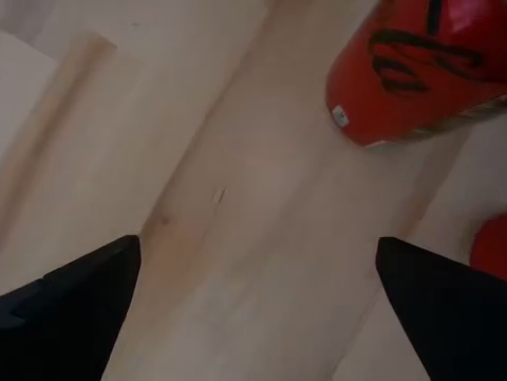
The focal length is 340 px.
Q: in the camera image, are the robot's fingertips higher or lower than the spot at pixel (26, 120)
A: lower
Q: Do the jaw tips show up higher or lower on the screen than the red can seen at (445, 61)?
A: lower
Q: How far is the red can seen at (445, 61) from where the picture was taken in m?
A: 0.102 meters
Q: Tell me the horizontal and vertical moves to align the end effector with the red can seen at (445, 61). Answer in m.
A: 0.054 meters to the right; 0.058 meters up
